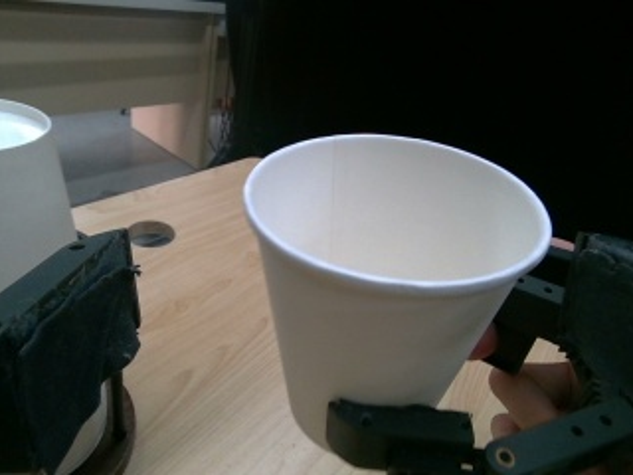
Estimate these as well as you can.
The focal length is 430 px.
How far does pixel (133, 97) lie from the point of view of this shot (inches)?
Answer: Approximately 63.4 in.
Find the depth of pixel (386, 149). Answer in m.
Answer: Roughly 0.140 m from the viewpoint.
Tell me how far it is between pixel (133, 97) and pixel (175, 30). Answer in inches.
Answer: 11.8 in or so.
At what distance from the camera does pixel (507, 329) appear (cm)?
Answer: Approximately 17.6 cm.
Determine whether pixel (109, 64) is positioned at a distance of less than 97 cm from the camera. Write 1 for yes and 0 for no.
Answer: 0
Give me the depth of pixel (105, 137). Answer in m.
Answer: Maybe 2.121 m.
